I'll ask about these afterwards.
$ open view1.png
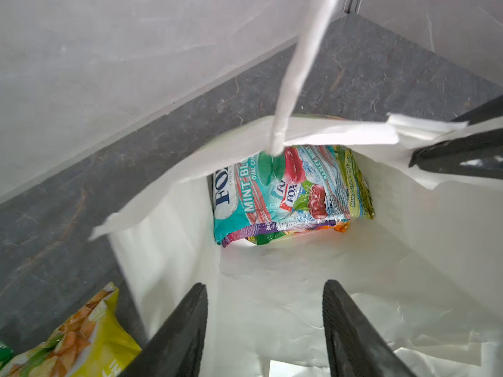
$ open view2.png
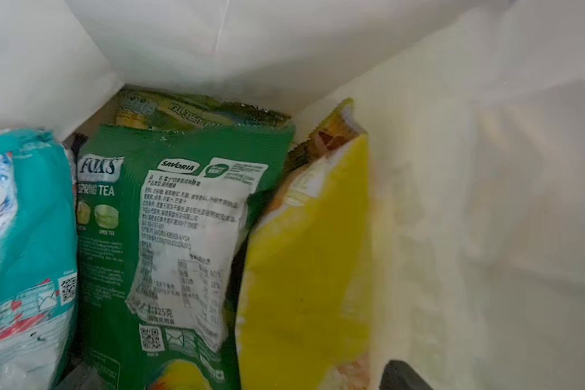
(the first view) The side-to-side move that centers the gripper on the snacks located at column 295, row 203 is 0.035 metres to the right.
